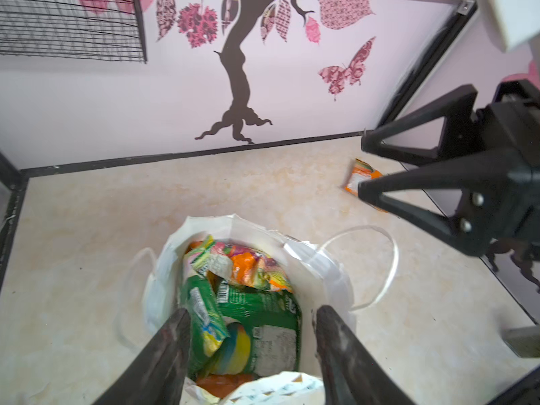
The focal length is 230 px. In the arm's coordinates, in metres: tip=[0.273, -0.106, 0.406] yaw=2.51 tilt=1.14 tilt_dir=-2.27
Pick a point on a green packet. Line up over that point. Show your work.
Green packet: pixel (210, 332)
Where the gripper would land: (224, 363)
Gap right in the image: about -0.020 m
Gap up in the image: about 0.026 m
Image right, in the arm's axes = (cos(yaw), sin(yaw)) = (cos(2.51), sin(2.51)) = (-0.807, 0.590)
Image up, in the arm's axes = (-sin(yaw), cos(yaw)) = (-0.590, -0.807)
Move = gap right * image right + gap up * image up = -0.020 * (-0.807, 0.590) + 0.026 * (-0.590, -0.807) = (0.001, -0.033) m
Target = tip + move = (0.273, -0.106) + (0.001, -0.033) = (0.274, -0.139) m
Distance to move = sqrt(0.001^2 + (-0.033)^2) = 0.033 m
Lined up already (within 0.02 m)? 0.033 >= 0.02, so no
